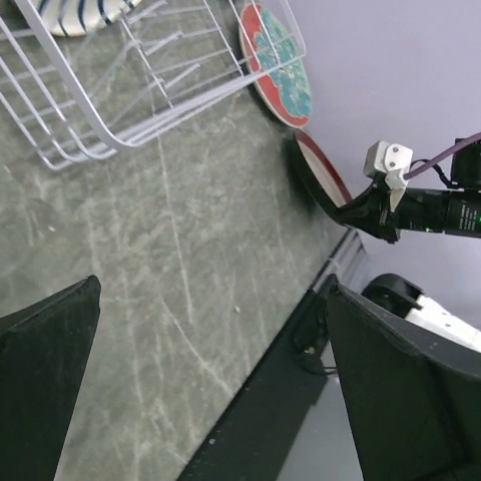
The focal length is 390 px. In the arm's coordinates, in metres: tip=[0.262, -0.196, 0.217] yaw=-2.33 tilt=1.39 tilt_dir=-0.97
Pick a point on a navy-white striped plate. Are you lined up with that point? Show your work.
Navy-white striped plate: pixel (65, 17)
Spot straight below the gripper: (0, 341)
Gap right in the picture ≈ -0.023 m (as if seen from straight overhead; perspective puts the point's pixel right of the landing spot)
Gap up in the picture ≈ 0.281 m
Picture right, in the arm's axes = (cos(yaw), sin(yaw)) = (cos(-2.33), sin(-2.33)) = (-0.688, -0.725)
Picture up, in the arm's axes = (-sin(yaw), cos(yaw)) = (0.725, -0.688)
Move = gap right × picture right + gap up × picture up = -0.023 × (-0.688, -0.725) + 0.281 × (0.725, -0.688) = (0.220, -0.177) m
New position = tip + move = (0.262, -0.196) + (0.220, -0.177) = (0.482, -0.373) m
Length of the move = √(0.220² + (-0.177)²) = 0.282 m
Lined up (within 0.02 m)? 0.282 ≥ 0.02, so no
